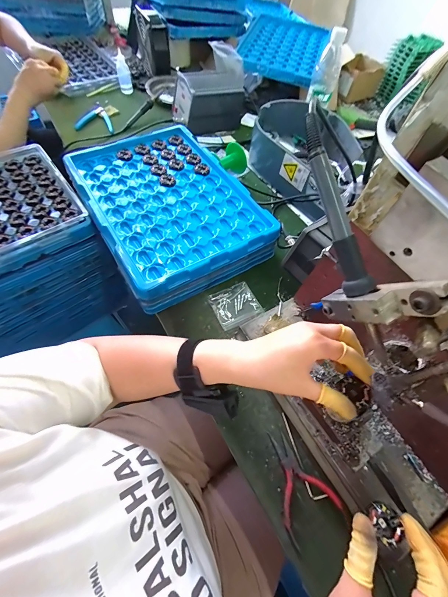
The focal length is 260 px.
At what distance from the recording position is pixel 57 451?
219 mm

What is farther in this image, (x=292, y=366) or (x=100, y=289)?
(x=100, y=289)

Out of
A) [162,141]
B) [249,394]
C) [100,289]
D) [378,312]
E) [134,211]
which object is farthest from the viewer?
[100,289]

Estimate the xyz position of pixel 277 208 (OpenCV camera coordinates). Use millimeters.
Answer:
(119, -202, 586)

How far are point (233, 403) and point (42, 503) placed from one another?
19.1 centimetres

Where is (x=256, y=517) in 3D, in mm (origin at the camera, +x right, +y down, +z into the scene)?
(58, 387, 464)

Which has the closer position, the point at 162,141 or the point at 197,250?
the point at 197,250

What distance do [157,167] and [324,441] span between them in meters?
0.552

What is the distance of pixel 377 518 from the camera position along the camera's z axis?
23.5cm

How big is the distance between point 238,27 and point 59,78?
61.5 centimetres

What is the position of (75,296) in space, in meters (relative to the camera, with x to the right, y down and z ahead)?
(-0.340, -0.005, 0.601)

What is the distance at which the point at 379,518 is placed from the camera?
23.7 cm

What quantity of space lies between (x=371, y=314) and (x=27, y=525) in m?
0.268

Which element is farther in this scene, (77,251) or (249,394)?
(77,251)

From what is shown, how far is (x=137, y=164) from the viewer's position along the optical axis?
0.543 meters

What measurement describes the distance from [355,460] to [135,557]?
236 mm

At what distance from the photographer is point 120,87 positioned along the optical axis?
79.0cm

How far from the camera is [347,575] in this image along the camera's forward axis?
220 mm

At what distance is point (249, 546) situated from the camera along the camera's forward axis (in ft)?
1.395

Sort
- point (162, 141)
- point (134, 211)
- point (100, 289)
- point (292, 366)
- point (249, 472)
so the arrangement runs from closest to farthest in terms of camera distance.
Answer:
point (292, 366) < point (249, 472) < point (134, 211) < point (162, 141) < point (100, 289)

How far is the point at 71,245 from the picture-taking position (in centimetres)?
49.2

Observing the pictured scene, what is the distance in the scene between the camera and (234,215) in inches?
19.33

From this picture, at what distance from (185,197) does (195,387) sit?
0.364 meters
